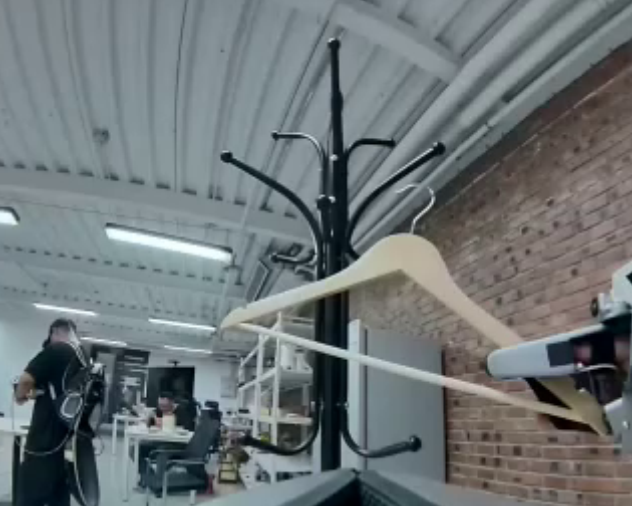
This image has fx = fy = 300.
What's the camera's distance to the rack located at (336, 221)? [feet]
1.7 feet
Where along the depth axis is the spot at (287, 179), counting from the camera? [feet]
8.8 feet
What distance separates the spot at (596, 446) from the camera? [feet]
2.1 feet
Give the depth of the spot at (287, 247) relative to the camera. [feet]
12.1 feet
What's the distance to the spot at (163, 149) from the camera position? [feet]
7.7 feet
Are the camera and the spot at (171, 412) separated by more than 7 feet?
Yes
Please tell me the depth of the spot at (131, 221) as seen from the camera. [feet]
10.2 feet
